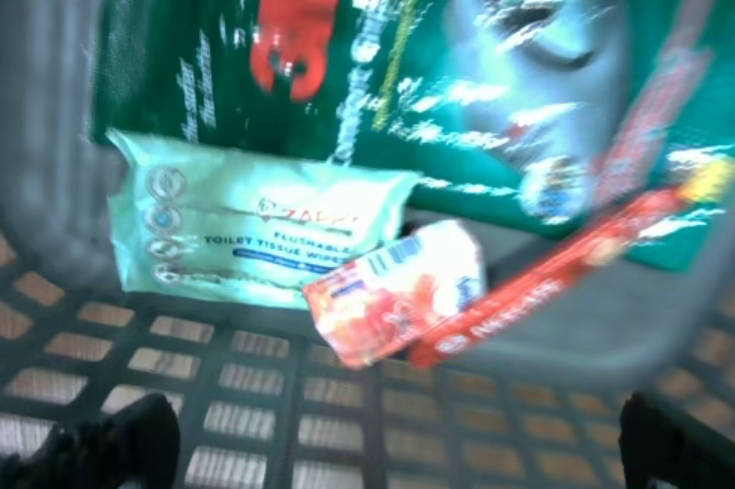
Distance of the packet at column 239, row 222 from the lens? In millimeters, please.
Roughly 203 mm from the viewpoint.
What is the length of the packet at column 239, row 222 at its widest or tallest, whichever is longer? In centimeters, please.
Roughly 11.0 cm at its longest.
